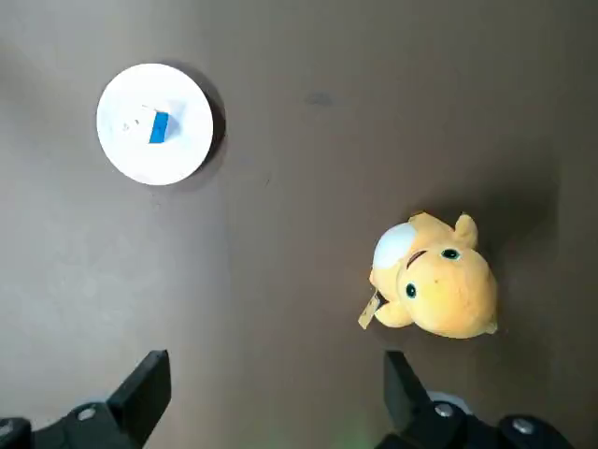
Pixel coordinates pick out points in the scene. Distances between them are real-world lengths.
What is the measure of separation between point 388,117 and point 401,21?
0.14 m

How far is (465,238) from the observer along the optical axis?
484mm

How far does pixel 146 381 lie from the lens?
117mm

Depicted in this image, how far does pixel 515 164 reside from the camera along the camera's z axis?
572 mm

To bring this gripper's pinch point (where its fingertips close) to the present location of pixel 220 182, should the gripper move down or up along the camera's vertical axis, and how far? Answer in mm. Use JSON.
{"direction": "up", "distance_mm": 125}

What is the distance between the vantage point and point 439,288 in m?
0.40

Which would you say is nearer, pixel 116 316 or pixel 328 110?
pixel 328 110

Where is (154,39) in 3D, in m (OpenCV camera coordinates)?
(-0.225, -0.288, 0.554)

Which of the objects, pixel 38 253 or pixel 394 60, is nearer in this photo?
pixel 394 60

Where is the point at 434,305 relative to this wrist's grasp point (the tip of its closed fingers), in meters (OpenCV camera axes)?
(0.156, 0.033, 0.243)

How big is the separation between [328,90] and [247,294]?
358mm

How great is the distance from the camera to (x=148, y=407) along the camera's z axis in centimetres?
11.9

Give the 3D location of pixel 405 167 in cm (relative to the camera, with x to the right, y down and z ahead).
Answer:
(16.9, -9.3, 57.7)

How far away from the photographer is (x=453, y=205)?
58.5 centimetres

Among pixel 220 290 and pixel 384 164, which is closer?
pixel 384 164

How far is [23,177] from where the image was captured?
595 millimetres

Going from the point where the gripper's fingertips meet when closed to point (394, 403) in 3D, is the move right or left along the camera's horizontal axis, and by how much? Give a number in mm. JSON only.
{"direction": "right", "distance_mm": 42}

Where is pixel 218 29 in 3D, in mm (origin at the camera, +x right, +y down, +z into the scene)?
(-125, -301, 550)

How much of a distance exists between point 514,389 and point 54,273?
0.83m

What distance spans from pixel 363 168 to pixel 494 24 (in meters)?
0.29

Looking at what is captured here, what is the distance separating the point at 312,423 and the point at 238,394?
145mm

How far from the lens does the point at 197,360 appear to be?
641 millimetres

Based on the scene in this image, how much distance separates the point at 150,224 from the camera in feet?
1.98

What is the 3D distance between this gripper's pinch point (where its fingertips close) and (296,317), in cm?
47.9

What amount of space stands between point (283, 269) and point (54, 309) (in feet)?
1.35
